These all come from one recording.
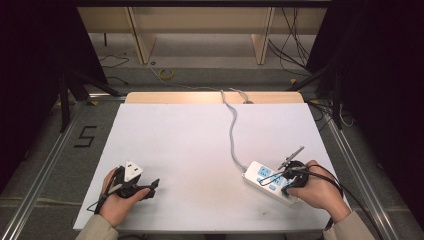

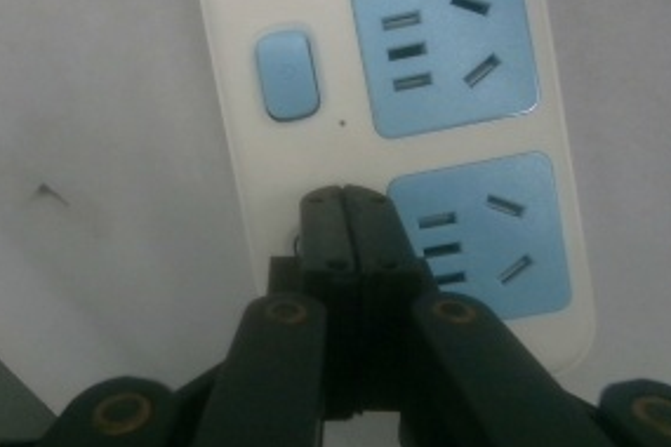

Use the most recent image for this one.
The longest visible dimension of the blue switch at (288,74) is 1.8 cm.
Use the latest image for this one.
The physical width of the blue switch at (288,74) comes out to 1.1 cm.
